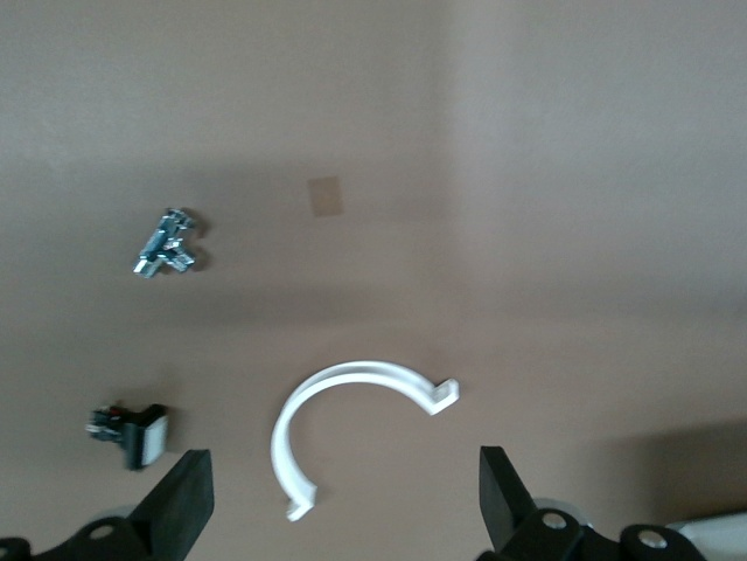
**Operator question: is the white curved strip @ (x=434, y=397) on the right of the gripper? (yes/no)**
yes

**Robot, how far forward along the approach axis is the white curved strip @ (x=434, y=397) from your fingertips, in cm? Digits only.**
22.2

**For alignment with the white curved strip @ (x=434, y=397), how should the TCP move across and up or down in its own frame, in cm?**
right: 6.0 / down: 5.4

